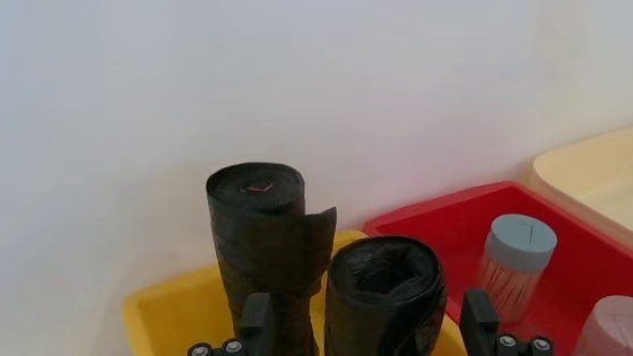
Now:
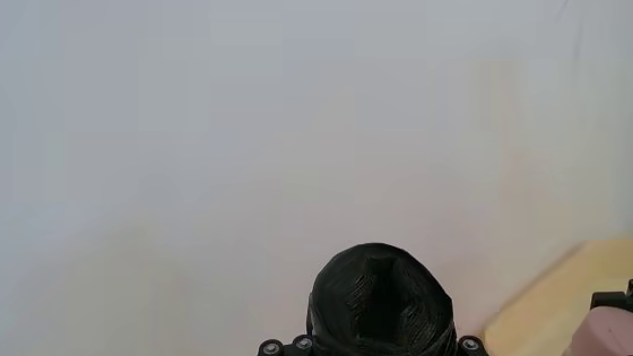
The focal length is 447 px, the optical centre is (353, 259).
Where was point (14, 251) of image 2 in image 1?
out of view
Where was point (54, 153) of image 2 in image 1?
out of view
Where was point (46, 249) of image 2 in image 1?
out of view
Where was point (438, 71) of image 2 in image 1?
out of view
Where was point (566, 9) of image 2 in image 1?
out of view
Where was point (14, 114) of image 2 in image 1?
out of view
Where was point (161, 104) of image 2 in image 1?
out of view
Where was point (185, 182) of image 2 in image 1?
out of view
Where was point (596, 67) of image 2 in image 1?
out of view
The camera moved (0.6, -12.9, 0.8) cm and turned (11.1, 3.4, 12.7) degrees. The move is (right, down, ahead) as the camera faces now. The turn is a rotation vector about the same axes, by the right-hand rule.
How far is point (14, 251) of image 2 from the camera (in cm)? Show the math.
In image 1: out of view, so can't triangulate
Estimated depth ≈ 17.3 cm
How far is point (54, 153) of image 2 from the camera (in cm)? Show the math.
In image 1: out of view, so can't triangulate
Estimated depth ≈ 17.3 cm
